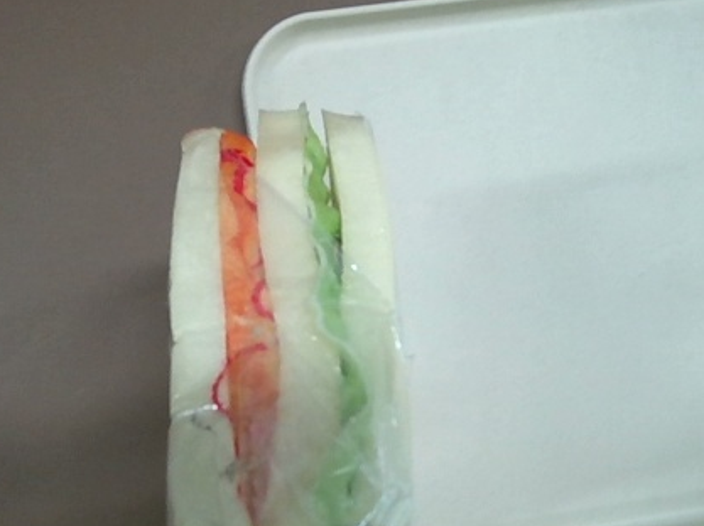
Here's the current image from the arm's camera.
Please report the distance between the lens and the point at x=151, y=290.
30 cm.

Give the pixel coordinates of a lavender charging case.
I don't see a lavender charging case.

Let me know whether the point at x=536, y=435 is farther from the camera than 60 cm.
No.

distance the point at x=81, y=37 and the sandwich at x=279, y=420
26 cm.

